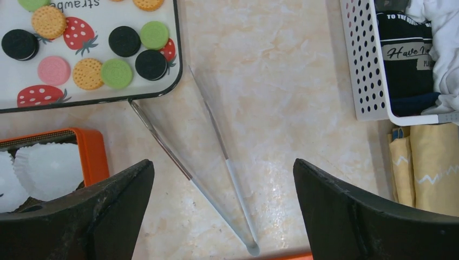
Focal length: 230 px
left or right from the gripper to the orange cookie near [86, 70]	Left.
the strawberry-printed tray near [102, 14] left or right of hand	Left.
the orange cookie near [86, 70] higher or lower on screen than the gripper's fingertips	Higher.
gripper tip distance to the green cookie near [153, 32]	29.5 cm.
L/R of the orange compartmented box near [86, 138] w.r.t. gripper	Left.
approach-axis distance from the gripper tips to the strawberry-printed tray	29.6 cm.
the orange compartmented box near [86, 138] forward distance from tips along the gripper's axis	11.3 cm.
